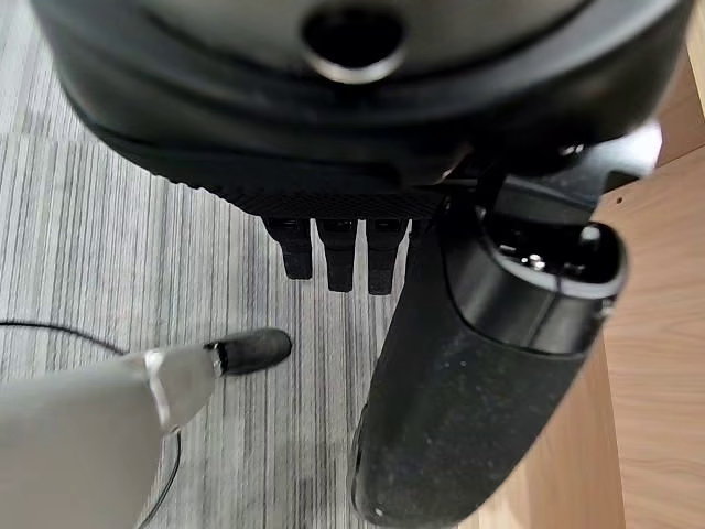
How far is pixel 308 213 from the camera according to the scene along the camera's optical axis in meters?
0.091

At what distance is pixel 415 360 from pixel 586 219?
0.041 meters

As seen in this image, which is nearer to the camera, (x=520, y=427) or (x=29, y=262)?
(x=520, y=427)

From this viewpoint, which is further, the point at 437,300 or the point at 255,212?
the point at 255,212

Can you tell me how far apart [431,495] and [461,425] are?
2.5 centimetres

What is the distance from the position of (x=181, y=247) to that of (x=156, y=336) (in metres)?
0.146

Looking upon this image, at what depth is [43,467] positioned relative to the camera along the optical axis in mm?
112

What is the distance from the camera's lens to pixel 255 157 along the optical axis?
6.2 cm

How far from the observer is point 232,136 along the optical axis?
0.191 ft

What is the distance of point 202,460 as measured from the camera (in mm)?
511

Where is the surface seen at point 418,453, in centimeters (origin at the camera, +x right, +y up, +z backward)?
(1.1, -4.0, -7.6)

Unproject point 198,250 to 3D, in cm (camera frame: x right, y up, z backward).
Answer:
(-28.3, 4.4, -56.2)

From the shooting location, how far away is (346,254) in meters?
0.154

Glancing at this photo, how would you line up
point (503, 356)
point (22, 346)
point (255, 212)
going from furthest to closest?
1. point (22, 346)
2. point (255, 212)
3. point (503, 356)

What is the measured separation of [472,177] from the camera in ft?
0.213

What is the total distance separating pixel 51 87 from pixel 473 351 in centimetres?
82.9

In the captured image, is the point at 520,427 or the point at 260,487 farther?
the point at 260,487

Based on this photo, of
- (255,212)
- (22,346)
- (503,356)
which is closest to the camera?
(503,356)

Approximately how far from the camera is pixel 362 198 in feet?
0.260

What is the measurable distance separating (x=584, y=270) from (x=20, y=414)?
23.4 centimetres

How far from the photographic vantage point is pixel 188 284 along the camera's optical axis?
54.8 centimetres

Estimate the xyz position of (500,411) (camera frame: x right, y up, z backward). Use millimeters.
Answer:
(26, -27, -67)

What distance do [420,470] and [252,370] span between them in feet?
1.703
